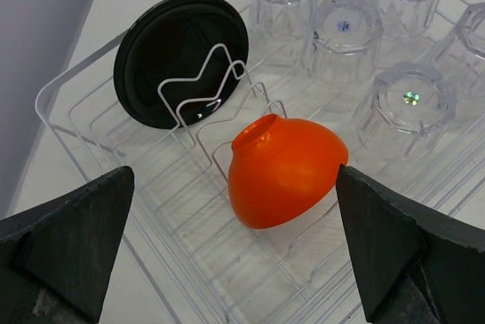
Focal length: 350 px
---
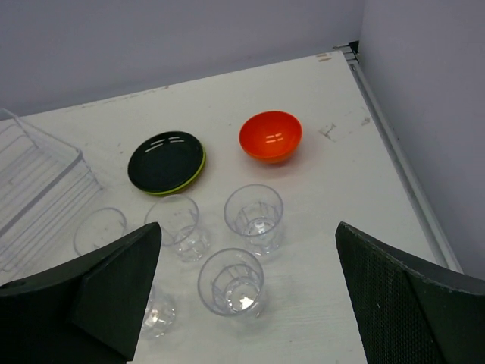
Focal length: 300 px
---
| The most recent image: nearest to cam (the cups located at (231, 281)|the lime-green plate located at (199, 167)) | The cups. |
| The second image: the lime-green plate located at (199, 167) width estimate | 15.0 cm. |
